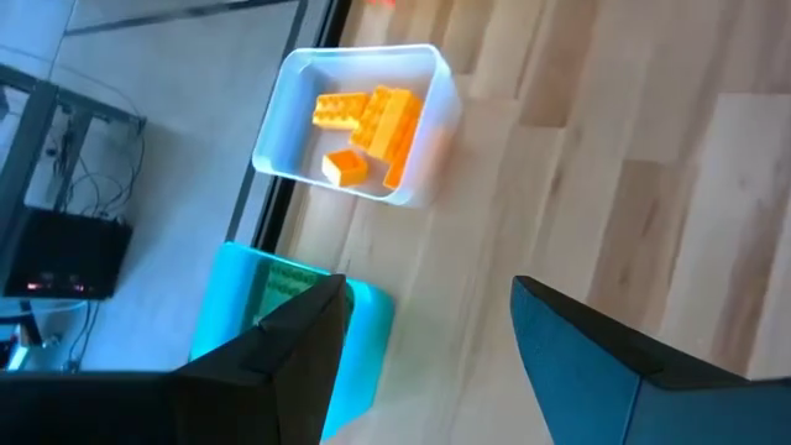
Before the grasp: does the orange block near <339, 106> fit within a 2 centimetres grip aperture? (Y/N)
N
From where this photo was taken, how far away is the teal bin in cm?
43.8
